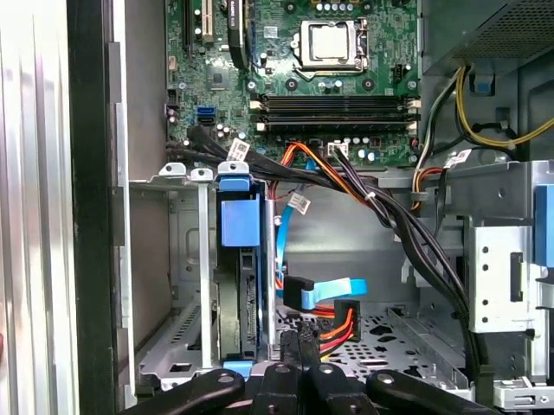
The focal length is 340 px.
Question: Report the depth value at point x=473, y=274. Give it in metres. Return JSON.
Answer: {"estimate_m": 0.195}

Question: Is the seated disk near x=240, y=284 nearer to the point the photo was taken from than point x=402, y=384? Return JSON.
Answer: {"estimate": false}

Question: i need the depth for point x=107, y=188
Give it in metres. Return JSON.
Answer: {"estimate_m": 0.176}

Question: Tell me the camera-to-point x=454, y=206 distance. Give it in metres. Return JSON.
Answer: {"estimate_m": 0.276}

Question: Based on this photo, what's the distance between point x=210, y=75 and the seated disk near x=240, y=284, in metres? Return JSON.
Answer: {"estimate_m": 0.221}

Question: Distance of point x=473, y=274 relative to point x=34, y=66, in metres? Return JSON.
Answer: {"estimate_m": 0.430}

